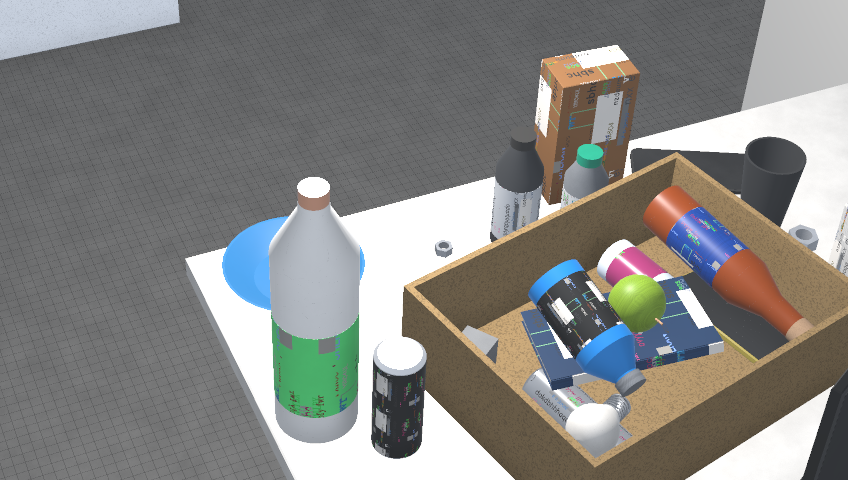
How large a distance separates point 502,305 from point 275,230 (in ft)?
0.96

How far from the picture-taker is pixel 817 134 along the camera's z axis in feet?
6.56

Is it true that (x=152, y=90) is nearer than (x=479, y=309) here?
No

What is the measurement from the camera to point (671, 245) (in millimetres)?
1693

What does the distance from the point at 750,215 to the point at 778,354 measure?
221mm

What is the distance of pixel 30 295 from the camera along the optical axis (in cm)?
264.1

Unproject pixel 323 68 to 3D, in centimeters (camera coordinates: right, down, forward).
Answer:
(-21.3, -36.4, 318.6)

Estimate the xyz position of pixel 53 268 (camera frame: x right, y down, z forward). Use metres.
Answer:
(-0.664, 0.051, 2.694)

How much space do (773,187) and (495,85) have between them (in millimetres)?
1444

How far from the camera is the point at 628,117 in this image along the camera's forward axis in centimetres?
181.9

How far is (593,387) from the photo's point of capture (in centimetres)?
163.8

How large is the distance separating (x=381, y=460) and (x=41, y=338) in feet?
3.87

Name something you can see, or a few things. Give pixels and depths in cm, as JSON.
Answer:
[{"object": "bottle", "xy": [721, 259], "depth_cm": 164.6}]

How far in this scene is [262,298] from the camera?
1.72m

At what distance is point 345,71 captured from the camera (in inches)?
125.24

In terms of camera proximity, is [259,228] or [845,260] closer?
[845,260]

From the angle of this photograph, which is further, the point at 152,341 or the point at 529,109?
the point at 529,109

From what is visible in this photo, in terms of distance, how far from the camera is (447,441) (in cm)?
157.7
